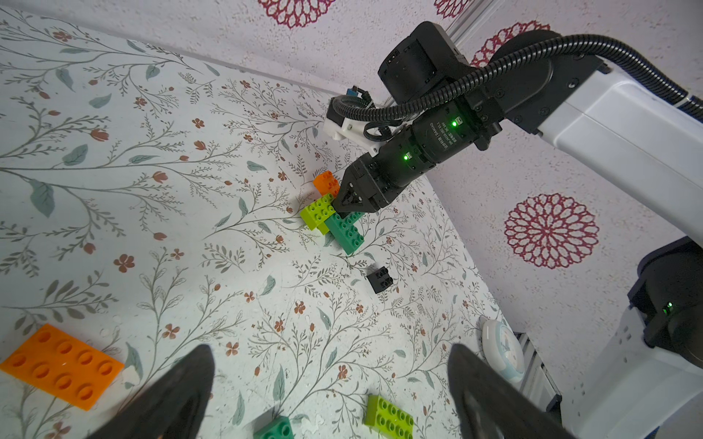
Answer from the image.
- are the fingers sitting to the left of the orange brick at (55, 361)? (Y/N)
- N
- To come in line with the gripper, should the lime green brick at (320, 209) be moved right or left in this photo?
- right
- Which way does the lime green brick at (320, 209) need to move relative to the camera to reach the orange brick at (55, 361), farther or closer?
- closer
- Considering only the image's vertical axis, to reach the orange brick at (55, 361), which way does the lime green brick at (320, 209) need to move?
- down
